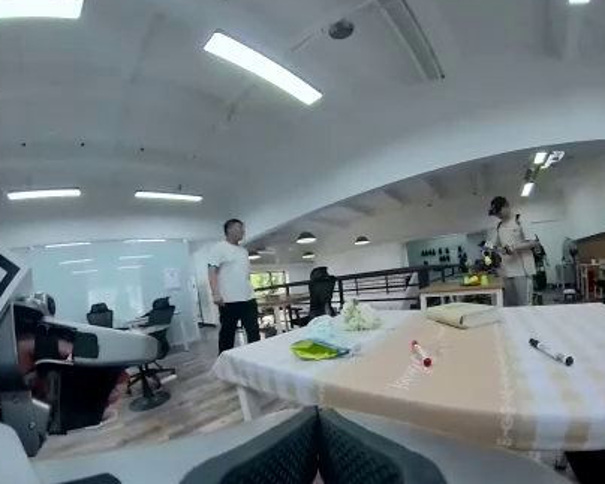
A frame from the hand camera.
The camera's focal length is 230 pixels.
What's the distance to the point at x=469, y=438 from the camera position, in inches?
I'd say 7.5 in.
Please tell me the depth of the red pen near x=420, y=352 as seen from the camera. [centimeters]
43.5 cm, roughly.
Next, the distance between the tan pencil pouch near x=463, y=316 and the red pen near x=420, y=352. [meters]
It comes to 0.284 m.
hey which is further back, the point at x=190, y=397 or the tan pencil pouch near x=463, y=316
That would be the point at x=190, y=397.
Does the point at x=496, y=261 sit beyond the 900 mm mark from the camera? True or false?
True
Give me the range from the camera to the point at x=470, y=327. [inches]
22.5 in, roughly.
